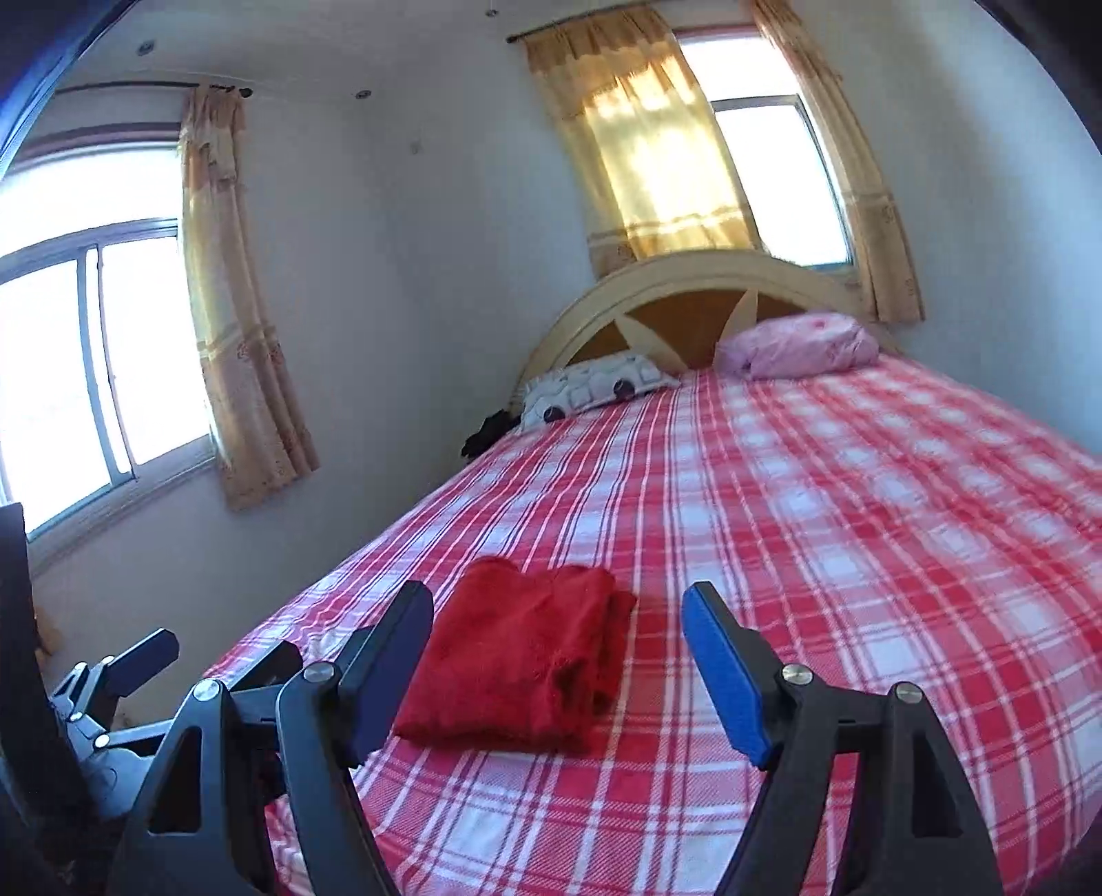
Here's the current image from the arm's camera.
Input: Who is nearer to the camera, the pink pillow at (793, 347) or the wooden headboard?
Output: the pink pillow
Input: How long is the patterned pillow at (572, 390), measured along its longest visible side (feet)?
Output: about 1.7 ft
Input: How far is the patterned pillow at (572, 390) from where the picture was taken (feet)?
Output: about 5.0 ft
